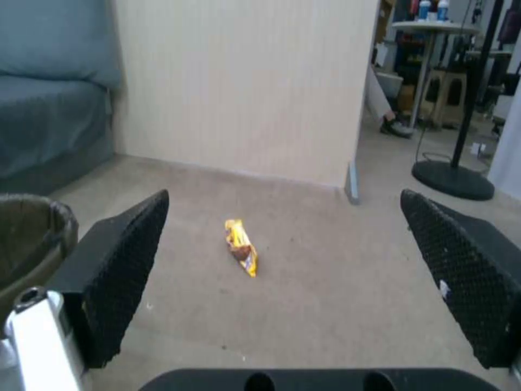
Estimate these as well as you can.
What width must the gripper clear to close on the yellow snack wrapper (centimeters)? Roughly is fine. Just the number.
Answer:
6
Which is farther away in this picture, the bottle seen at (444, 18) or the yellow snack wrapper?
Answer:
bottle
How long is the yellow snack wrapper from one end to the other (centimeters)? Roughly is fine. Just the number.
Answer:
19
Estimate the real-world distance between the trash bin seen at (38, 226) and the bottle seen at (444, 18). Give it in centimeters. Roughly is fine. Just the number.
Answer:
297
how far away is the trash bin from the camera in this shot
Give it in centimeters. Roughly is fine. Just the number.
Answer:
42
